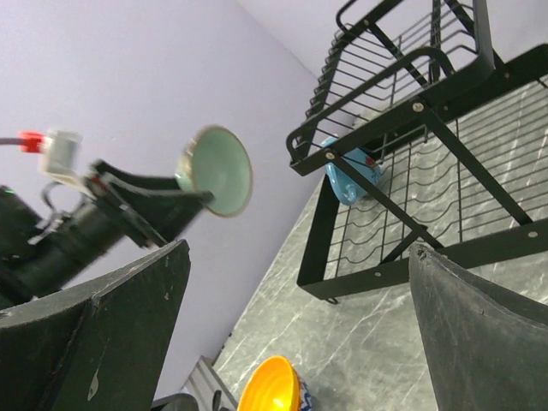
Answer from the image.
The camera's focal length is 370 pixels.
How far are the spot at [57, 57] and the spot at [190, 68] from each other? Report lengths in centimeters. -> 24.4 centimeters
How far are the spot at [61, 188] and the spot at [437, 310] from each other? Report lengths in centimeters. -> 77.0 centimeters
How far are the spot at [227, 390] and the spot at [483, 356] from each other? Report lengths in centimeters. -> 70.4 centimeters
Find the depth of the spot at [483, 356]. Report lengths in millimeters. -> 80 millimeters
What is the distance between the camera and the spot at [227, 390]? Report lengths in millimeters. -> 698 millimeters
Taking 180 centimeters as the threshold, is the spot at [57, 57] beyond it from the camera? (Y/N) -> N
